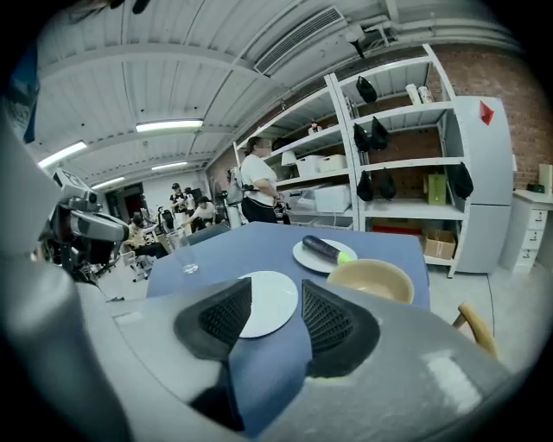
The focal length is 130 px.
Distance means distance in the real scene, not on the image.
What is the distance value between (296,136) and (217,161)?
3.725 m

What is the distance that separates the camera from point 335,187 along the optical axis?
1.159m

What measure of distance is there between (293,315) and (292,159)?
64.24 inches

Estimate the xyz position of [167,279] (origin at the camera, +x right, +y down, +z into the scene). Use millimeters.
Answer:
(-343, 200, 320)

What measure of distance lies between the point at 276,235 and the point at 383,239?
1.221 feet

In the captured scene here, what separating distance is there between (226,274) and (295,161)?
4.898ft

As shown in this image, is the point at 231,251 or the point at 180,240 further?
the point at 231,251

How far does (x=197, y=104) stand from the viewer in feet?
5.783

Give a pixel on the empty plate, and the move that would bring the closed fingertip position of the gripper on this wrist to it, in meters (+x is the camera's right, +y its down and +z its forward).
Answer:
[267,301], offset (-0.007, 0.097, 0.099)

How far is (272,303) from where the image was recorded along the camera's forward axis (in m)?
0.198

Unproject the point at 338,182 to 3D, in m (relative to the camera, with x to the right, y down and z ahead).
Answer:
(0.871, -0.470, 1.683)

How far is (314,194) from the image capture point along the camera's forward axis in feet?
4.363

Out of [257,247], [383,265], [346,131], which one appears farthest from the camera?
[346,131]

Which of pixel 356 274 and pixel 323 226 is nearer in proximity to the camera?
pixel 356 274

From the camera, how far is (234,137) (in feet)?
10.047

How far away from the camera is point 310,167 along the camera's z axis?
137.9 cm

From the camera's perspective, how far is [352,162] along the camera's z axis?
39.96 inches

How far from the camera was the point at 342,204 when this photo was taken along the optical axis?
115.8 centimetres
